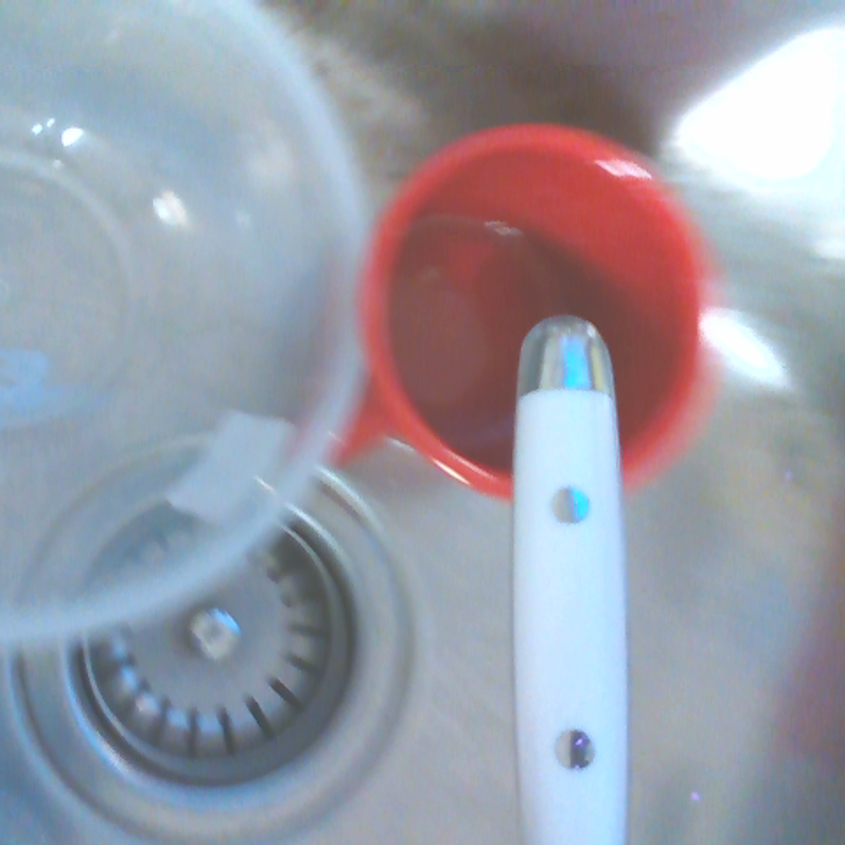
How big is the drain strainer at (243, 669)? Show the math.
Physical size: about 7.7 cm
Edge pixels: (115, 746), (345, 609)
Size in pixels = sqrt((345 - 115)^2 + (746 - 609)^2) = 268 px
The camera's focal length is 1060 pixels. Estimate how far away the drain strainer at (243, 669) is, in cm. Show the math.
Depth = focal length * physical size / size in pixels = 1060 * 7.7 / 268 = 30.5 cm
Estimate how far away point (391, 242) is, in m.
0.241
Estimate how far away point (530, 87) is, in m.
0.292
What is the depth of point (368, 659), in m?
0.315
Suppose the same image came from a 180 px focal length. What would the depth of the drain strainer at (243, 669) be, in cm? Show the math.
Depth = focal length * physical size / size in pixels = 180 * 7.7 / 268 = 5.2 cm
